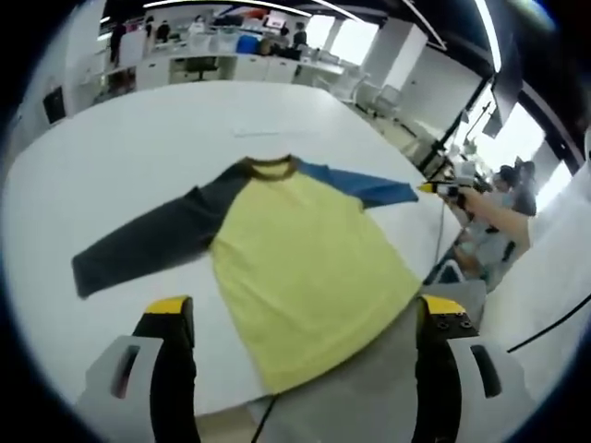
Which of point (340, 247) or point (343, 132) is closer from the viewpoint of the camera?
point (340, 247)

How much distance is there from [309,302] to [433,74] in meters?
5.509

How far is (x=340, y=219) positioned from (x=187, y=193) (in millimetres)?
321

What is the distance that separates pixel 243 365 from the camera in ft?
0.653

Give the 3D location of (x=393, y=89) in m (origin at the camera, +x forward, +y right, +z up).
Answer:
(2.948, 1.775, 2.492)

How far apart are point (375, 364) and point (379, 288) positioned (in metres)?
0.149

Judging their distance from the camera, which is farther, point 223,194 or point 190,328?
point 223,194

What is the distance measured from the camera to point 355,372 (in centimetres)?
23.1

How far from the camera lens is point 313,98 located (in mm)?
931

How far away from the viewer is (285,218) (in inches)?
14.75

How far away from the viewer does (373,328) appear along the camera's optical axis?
28.8 cm

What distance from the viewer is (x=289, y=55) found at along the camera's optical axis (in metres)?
1.933

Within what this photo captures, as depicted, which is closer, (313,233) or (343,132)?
(313,233)

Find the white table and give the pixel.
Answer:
[112,148]

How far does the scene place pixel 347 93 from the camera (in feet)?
7.012

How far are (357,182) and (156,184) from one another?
506mm

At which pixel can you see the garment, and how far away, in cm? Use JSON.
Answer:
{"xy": [295, 268], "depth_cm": 31.9}

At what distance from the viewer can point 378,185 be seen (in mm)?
554

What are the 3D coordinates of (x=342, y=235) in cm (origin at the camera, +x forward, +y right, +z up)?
(39.4, 7.9, -4.0)
